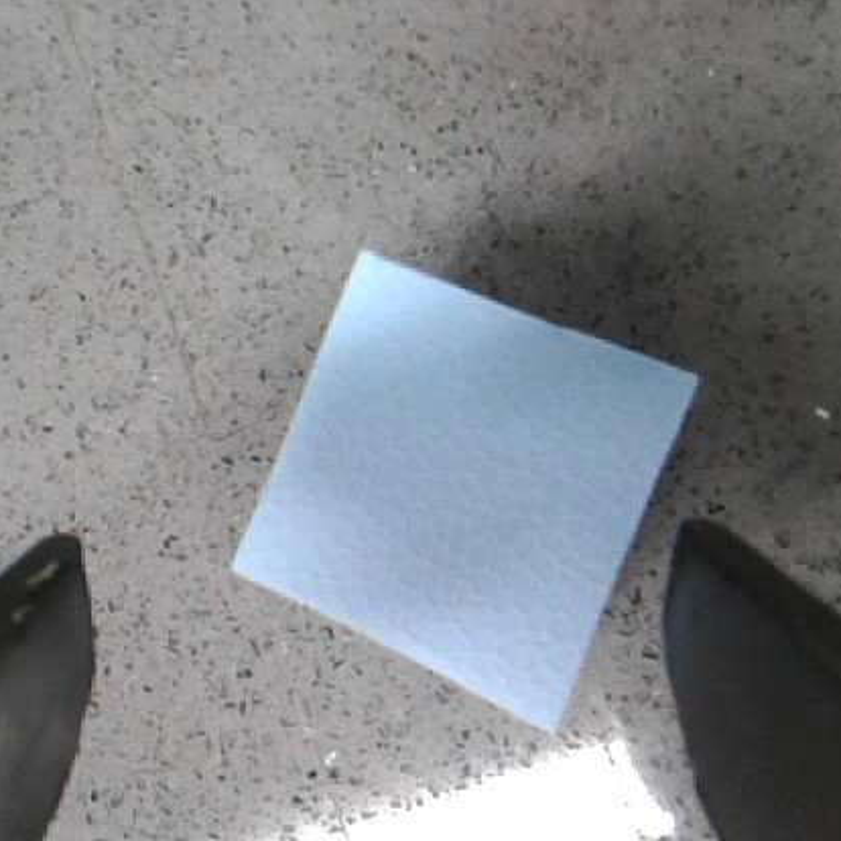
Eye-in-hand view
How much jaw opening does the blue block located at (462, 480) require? It measures about 5.8 centimeters.
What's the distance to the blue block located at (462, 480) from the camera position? Looks like 16.3 centimeters.
